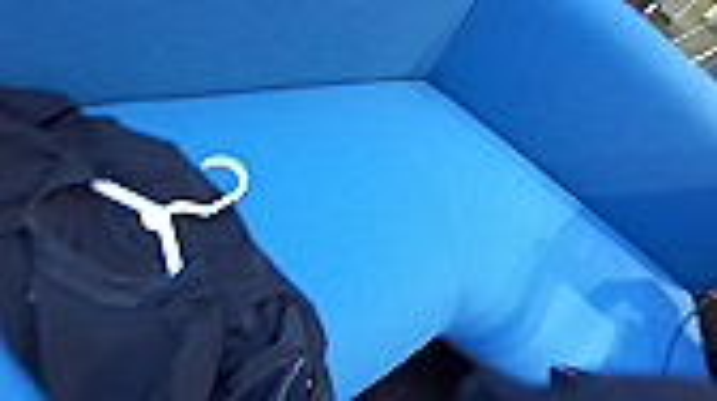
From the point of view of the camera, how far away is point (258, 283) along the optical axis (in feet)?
1.360

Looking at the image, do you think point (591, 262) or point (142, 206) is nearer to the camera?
point (142, 206)

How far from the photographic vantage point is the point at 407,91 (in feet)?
2.700

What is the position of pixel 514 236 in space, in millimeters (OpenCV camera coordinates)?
(302, 48, 718)

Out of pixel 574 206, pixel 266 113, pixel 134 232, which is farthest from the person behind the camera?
pixel 574 206

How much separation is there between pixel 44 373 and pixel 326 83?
0.586 metres

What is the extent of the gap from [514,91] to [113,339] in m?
0.849

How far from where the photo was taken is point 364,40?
2.261ft

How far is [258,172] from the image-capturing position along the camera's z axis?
538 millimetres

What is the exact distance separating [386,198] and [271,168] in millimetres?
189

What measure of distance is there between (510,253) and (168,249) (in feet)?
1.825

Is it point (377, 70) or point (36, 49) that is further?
point (377, 70)

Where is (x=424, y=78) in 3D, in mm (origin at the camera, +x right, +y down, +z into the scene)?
(168, -313, 902)

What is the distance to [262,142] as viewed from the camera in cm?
57.3

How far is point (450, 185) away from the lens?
2.336 ft

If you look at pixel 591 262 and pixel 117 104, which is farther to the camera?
pixel 591 262

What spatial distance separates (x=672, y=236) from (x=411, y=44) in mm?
721

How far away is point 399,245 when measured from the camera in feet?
1.893

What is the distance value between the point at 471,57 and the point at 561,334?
591mm

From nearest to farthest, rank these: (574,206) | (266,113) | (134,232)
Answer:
(134,232) → (266,113) → (574,206)

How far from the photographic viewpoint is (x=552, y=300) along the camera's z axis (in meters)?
0.672

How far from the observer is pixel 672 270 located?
89.4cm

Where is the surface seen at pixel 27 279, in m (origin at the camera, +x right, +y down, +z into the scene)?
(-0.294, 0.062, 0.343)
